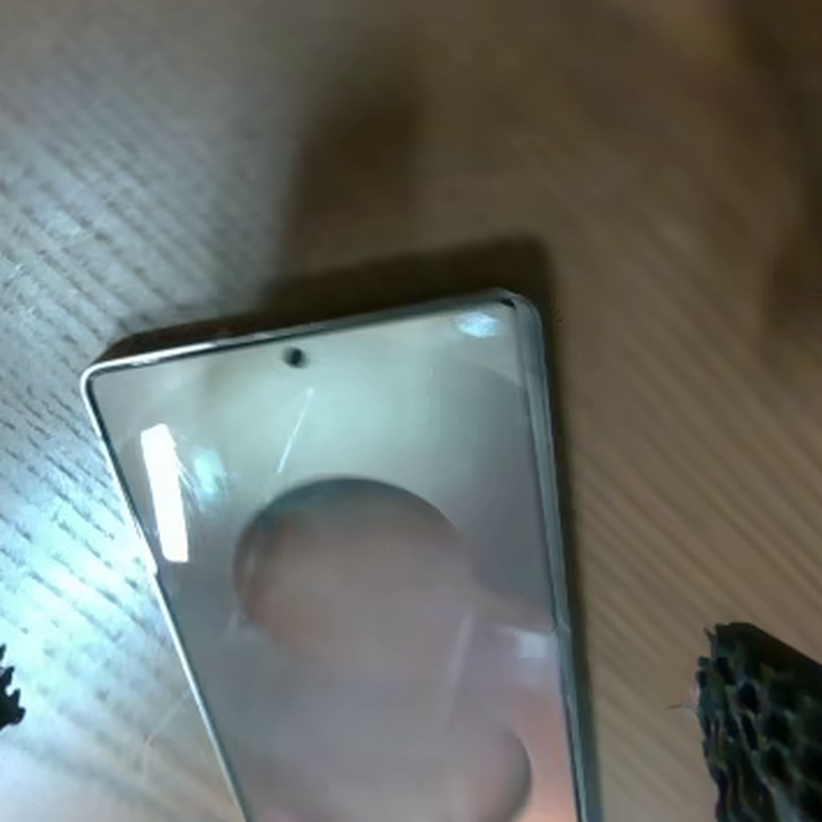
Operator: need to line up on the phone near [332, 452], how much each way
Answer in mm. A rough figure will do.
Robot: Right by 0 millimetres, then up by 6 millimetres
Operator: Would the gripper still be short of the phone after advancing 90 millimetres in the direction it points?
Robot: No
